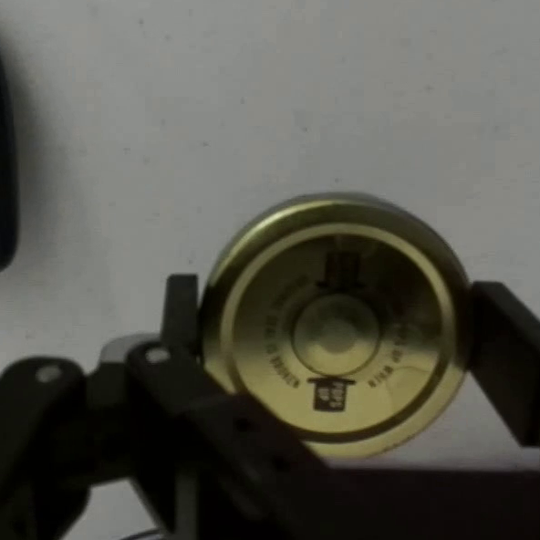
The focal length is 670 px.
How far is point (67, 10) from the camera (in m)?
0.200
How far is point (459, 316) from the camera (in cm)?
15.7
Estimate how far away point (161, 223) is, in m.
0.217
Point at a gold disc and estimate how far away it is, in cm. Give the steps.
Position in the image: (333, 302)
Endpoints: (233, 242), (453, 394)
Apparent size = sqrt((453 - 233)^2 + (394 - 242)^2) = 267 px
Actual size ≈ 6.5 cm
Distance from the camera = focal length * actual size / apparent size = 670 * 6.5 / 267 = 16.3 cm
